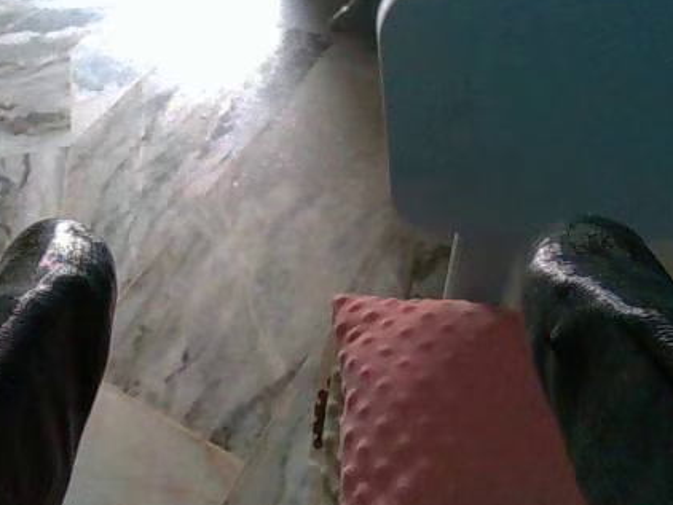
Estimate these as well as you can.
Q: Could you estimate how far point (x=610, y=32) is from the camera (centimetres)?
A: 36.5
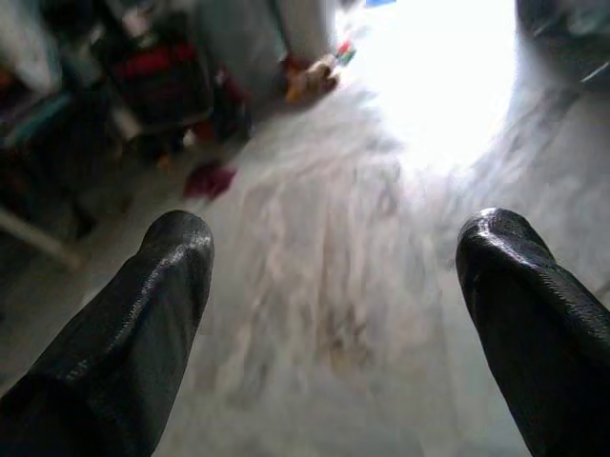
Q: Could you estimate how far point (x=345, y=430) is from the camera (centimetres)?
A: 80.4
